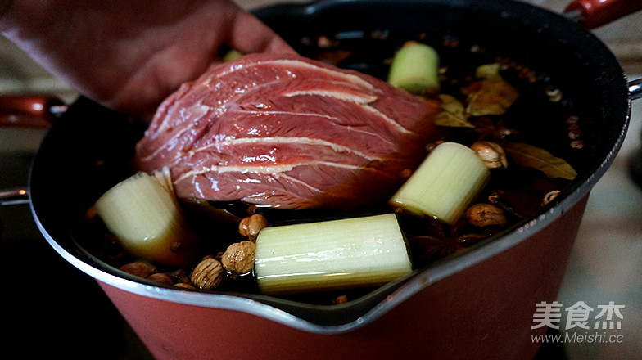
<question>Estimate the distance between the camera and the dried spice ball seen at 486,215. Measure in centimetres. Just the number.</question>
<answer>23.8</answer>
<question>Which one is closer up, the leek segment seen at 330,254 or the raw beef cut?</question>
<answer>leek segment</answer>
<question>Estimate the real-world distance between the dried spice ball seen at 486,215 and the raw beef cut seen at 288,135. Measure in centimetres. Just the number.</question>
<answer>9.0</answer>
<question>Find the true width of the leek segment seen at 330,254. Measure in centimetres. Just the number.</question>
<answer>2.5</answer>
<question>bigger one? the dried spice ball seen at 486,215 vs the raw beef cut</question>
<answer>raw beef cut</answer>
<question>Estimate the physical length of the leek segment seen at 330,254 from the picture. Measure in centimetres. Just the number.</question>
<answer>5.7</answer>
